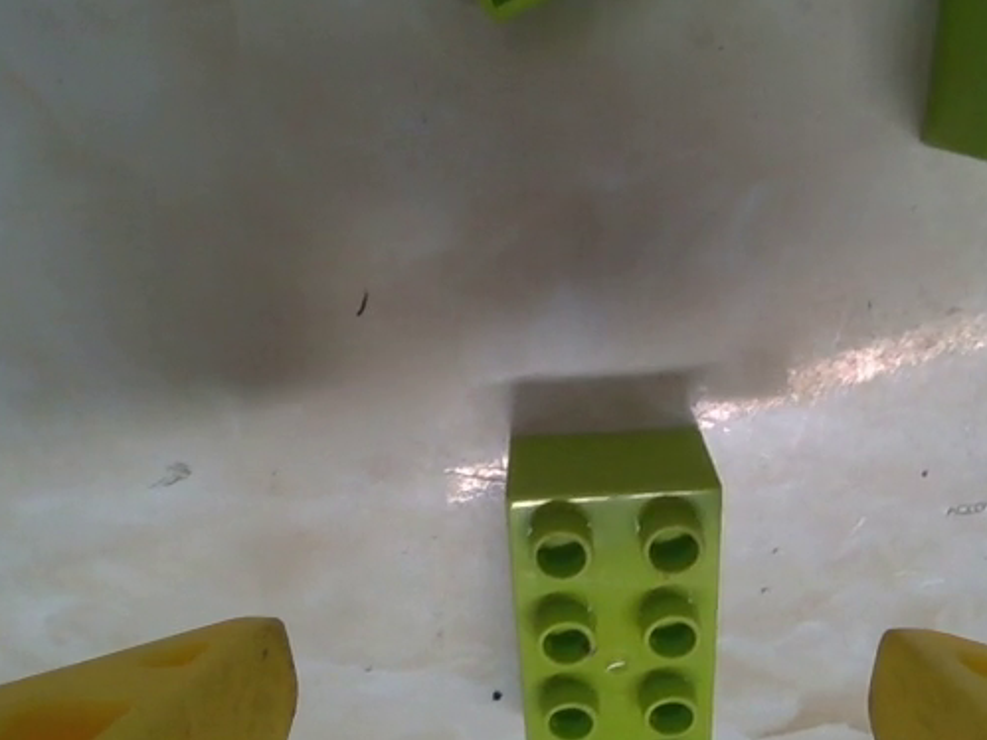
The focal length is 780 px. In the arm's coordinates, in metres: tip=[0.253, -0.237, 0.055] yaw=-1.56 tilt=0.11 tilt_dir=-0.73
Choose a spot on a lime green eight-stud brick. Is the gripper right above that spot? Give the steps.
Lime green eight-stud brick: at (614, 620)
Spot straight below the gripper: (574, 564)
Offset right in the picture ≈ 0.007 m
Offset up in the picture ≈ -0.013 m
Picture right, in the arm's axes = (cos(yaw), sin(yaw)) = (cos(-1.56), sin(-1.56)) = (0.011, -1.000)
Picture up, in the arm's axes = (-sin(yaw), cos(yaw)) = (1.000, 0.011)
Move = offset right × picture right + offset up × picture up = 0.007 × (0.011, -1.000) + (-0.013) × (1.000, 0.011) = (-0.013, -0.007) m
New position = tip + move = (0.253, -0.237) + (-0.013, -0.007) = (0.240, -0.244) m
Distance to move = √((-0.013)² + (-0.007)²) = 0.015 m
Lined up (within 0.02 m)? 0.015 < 0.02, so yes
